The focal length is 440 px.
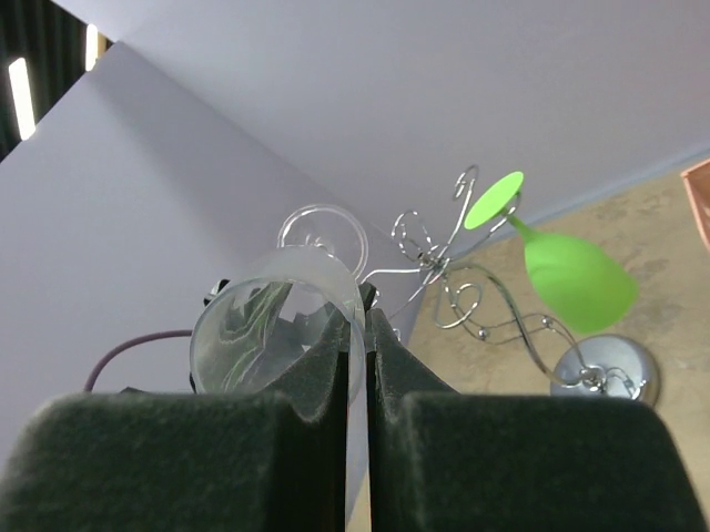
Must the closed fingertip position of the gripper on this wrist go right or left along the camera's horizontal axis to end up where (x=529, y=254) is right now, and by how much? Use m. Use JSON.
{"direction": "right", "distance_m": 0.170}

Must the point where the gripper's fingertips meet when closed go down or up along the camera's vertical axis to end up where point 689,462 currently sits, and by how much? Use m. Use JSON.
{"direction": "down", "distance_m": 0.192}

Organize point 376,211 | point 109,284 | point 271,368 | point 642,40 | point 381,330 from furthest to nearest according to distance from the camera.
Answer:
point 376,211, point 109,284, point 642,40, point 271,368, point 381,330

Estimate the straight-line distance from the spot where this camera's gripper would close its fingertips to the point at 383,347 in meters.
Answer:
0.04

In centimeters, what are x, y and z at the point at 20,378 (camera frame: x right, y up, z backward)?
(-57.6, -18.0, -72.5)

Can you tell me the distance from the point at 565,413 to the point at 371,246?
3.709ft

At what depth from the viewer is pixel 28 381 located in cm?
72.9

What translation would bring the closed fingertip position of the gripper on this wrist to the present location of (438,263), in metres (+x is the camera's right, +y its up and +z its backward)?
(0.085, 0.025, -0.334)

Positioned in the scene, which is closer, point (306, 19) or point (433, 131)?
point (306, 19)

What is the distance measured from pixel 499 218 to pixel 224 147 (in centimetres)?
66.2

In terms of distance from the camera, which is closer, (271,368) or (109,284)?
(271,368)

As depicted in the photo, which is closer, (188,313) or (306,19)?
(306,19)

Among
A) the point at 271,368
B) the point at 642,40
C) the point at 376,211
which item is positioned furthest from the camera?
the point at 376,211

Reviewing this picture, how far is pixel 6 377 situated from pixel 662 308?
1.02 meters

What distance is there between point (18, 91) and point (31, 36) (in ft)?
1.05

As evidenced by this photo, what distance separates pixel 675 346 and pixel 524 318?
26.8 cm

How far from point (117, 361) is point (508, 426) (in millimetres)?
910

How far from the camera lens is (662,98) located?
650mm

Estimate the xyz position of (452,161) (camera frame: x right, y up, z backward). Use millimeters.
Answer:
(186, 229, -902)

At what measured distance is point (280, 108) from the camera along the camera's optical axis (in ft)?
3.12

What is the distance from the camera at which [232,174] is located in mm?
1007

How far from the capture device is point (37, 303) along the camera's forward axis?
0.76 metres

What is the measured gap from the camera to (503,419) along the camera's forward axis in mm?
34

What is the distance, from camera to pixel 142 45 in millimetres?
941

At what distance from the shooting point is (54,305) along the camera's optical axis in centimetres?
77.3

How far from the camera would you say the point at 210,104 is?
3.350ft

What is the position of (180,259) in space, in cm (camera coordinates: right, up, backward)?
(-37.9, 2.5, -90.2)
